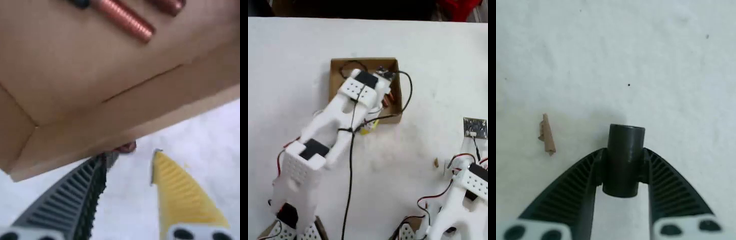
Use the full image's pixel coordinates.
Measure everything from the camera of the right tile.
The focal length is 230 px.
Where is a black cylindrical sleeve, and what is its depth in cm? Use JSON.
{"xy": [626, 138], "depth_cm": 11.3}
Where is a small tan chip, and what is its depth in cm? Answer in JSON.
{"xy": [547, 135], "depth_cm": 12.5}
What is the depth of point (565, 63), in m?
0.123
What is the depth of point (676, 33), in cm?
12.6
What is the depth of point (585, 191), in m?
0.093
